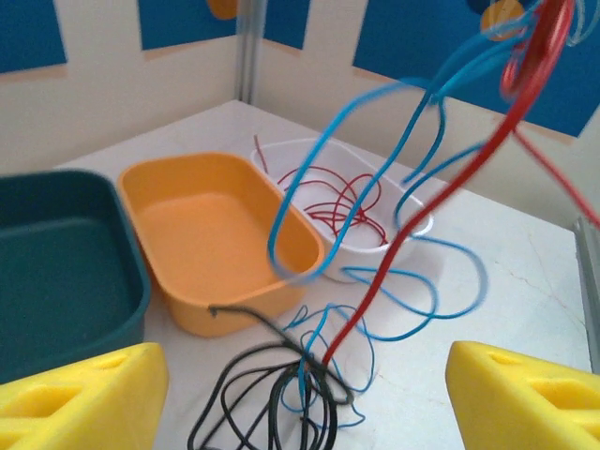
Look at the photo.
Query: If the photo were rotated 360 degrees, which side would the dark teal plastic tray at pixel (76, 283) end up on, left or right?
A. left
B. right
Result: A
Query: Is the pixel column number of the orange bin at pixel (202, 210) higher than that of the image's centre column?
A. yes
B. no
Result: B
